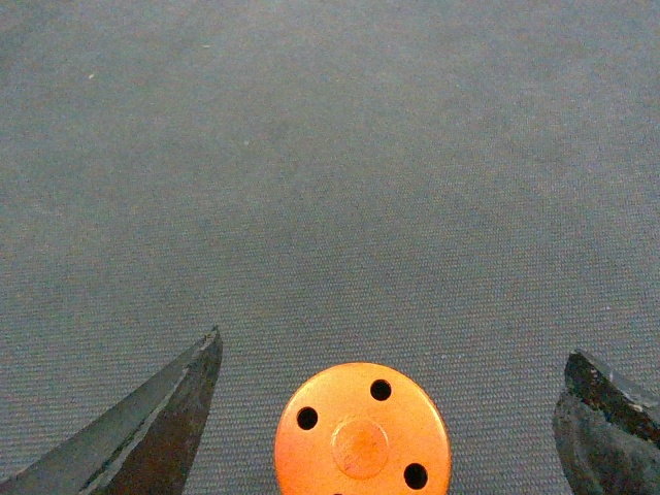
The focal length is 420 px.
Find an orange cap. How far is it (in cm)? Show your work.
Location: (361, 434)
Edge pixels: (277, 429), (446, 429)
Size in the image = 446 - 277 = 169 px
True size ≈ 4.4 cm
Distance = focal length × true size / size in the image = 420 × 4.4 / 169 = 10.9 cm
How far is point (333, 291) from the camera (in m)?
0.22
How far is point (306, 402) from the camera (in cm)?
11.4
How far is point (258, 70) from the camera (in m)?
0.36
